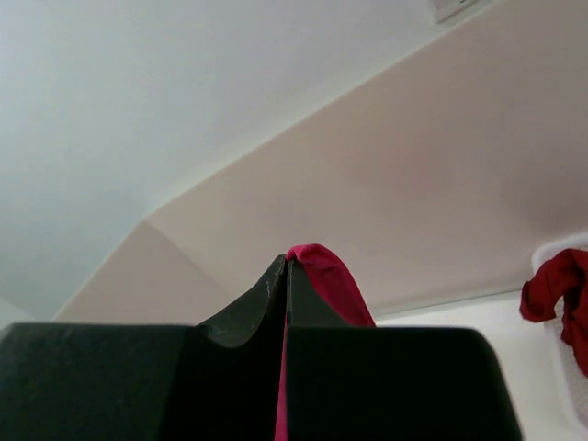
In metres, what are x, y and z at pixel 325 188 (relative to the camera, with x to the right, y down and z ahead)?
(0.046, -0.057, 0.713)

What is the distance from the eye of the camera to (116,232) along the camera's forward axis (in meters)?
1.078

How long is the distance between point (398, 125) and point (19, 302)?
189.9 cm

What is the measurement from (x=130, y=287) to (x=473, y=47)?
2.826 ft

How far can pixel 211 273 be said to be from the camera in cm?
103.3

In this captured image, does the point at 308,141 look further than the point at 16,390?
Yes

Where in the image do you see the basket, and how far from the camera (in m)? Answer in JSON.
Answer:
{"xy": [574, 391], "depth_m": 0.482}

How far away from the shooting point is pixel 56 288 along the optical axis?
4.765 feet

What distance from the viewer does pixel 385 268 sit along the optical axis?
0.829 meters

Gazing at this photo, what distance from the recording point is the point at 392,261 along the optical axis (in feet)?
2.646

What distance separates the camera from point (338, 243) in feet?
2.656

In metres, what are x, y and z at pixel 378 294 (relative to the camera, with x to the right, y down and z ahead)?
(0.192, 0.191, 0.901)

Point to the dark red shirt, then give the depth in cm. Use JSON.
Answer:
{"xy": [552, 294], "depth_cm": 53.8}

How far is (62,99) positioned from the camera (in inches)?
31.10

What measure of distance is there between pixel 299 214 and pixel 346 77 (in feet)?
0.989

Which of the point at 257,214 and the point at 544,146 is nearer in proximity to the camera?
the point at 544,146

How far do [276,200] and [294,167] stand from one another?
102 mm

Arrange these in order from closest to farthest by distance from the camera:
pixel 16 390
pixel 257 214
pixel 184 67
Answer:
pixel 16 390 < pixel 184 67 < pixel 257 214

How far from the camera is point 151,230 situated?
96.6 cm
